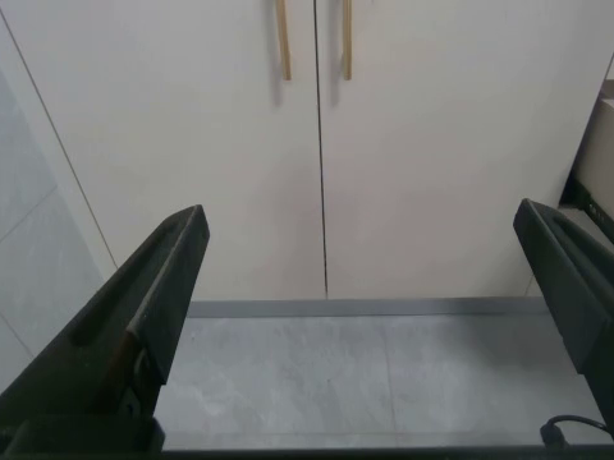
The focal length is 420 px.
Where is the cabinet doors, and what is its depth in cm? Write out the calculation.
Position in the image: (438, 152)
Edges: (322, 148), (576, 148)
Apparent size = 576 − 322 = 254 px
Actual size ≈ 40.7 cm
Distance = focal length × actual size / apparent size = 420 × 40.7 / 254 = 67.3 cm
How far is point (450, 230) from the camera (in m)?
0.774
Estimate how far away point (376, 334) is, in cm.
94.2
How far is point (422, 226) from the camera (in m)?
0.769
